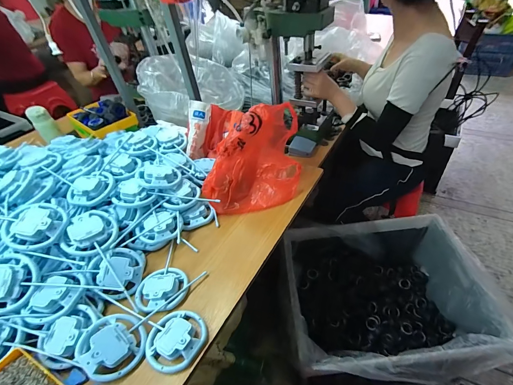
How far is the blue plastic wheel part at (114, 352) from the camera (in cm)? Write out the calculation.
Endpoints: (75, 349), (145, 349)
Physical span ≈ 12.0 cm
Span in the image = 145 - 75 = 70 px
Focal length ≈ 270 px
Distance = focal length * physical span / span in the image = 270 * 12.0 / 70 = 46.3 cm
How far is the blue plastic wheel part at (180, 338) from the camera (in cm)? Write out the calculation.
Endpoints: (176, 311), (176, 373)
Physical span ≈ 11.0 cm
Span in the image = 373 - 311 = 62 px
Distance = focal length * physical span / span in the image = 270 * 11.0 / 62 = 47.9 cm
